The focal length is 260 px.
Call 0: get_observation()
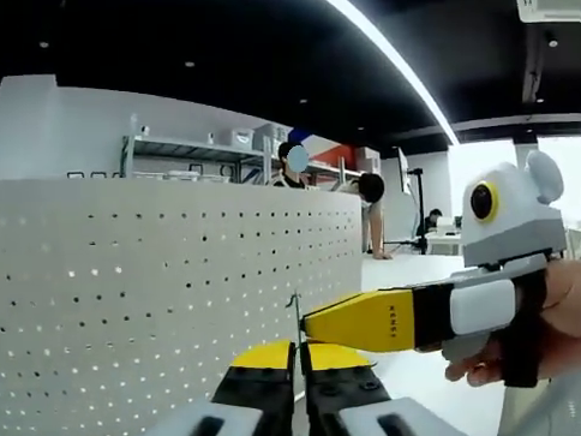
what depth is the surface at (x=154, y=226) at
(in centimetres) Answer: 23.6
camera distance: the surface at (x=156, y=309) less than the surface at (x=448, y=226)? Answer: yes
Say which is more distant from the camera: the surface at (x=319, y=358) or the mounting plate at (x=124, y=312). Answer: mounting plate at (x=124, y=312)
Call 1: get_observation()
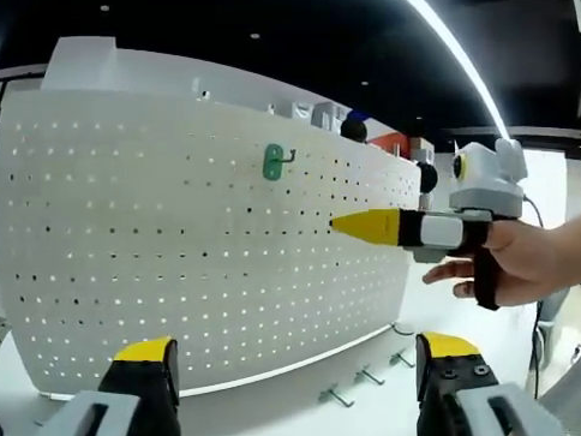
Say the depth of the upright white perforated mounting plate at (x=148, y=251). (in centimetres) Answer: 23.4
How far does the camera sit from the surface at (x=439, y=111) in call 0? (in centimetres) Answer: 314.2
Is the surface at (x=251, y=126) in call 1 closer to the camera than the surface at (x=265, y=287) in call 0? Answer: yes
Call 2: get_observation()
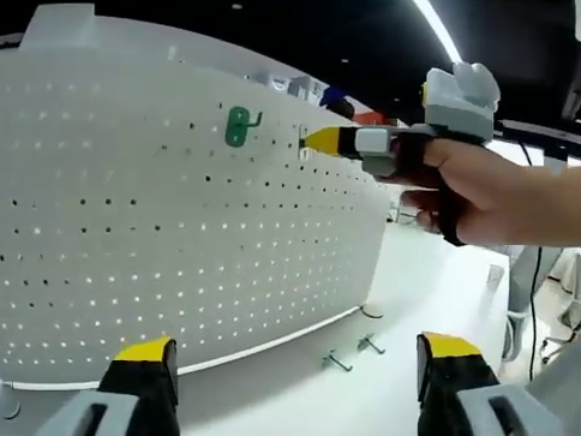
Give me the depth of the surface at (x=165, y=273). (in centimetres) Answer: 24.3
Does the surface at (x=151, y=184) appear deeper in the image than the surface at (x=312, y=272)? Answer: no
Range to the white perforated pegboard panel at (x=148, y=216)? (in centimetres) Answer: 22.0
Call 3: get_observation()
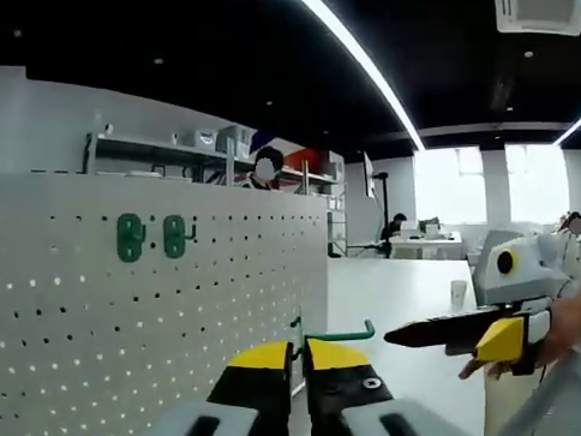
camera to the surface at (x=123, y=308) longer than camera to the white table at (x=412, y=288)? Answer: no
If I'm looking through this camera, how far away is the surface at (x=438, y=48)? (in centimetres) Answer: 211.1
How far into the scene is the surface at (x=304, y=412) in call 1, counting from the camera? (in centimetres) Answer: 26.7
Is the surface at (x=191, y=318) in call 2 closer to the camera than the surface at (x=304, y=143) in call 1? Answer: yes
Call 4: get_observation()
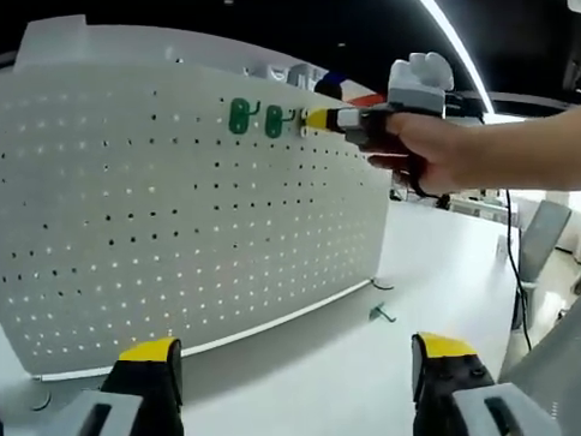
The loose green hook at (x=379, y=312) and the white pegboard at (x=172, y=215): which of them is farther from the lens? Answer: loose green hook
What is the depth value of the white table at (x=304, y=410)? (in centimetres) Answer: 23.4
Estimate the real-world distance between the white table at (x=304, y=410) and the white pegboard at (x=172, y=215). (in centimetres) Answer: 27.1
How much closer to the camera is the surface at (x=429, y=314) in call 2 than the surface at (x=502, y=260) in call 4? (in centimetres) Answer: 17.2
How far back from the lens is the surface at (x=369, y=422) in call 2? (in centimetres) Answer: 23.0
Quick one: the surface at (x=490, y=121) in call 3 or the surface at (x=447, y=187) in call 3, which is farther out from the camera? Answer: surface at (x=447, y=187) in call 3
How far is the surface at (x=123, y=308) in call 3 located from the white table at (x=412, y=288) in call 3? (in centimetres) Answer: 113.5
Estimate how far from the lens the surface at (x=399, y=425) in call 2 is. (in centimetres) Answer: 21.9
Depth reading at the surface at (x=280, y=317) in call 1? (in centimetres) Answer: 34.0
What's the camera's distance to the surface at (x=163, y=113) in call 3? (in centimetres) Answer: 259.3
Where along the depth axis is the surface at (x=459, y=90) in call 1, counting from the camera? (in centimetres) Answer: 280.3
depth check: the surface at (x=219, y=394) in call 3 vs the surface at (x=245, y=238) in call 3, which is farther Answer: surface at (x=245, y=238) in call 3
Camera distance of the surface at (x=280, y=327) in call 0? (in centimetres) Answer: 35.6
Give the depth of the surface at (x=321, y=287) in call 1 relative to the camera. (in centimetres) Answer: 37.6
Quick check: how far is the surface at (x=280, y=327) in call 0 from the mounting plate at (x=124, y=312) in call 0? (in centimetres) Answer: 22.6
